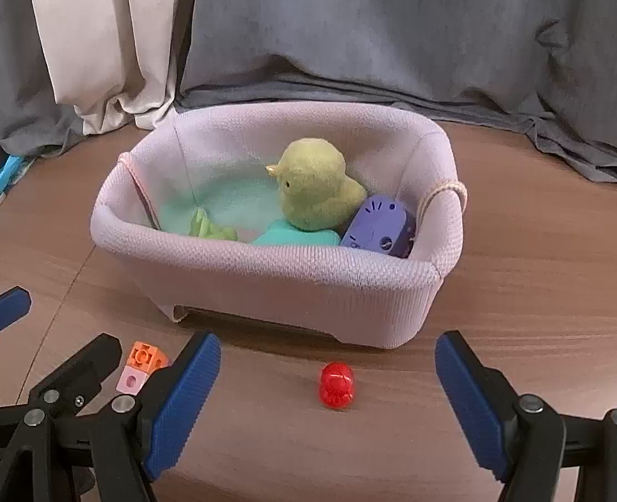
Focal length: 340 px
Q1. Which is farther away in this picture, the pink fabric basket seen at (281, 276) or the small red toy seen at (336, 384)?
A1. Depth comparison of the pink fabric basket seen at (281, 276) and the small red toy seen at (336, 384): the farther is the small red toy.

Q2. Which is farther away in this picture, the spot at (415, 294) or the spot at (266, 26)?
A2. Depth comparison of the spot at (415, 294) and the spot at (266, 26): the farther is the spot at (266, 26).

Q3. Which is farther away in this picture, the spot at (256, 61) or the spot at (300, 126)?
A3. Depth comparison of the spot at (256, 61) and the spot at (300, 126): the farther is the spot at (256, 61).

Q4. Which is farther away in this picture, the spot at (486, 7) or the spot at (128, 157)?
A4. Depth comparison of the spot at (486, 7) and the spot at (128, 157): the farther is the spot at (486, 7).

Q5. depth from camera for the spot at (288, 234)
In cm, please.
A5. As far as I can tell, the spot at (288, 234) is 25.0 centimetres from the camera.

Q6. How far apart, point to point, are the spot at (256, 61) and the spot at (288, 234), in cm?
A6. The spot at (256, 61) and the spot at (288, 234) are 28.7 centimetres apart.

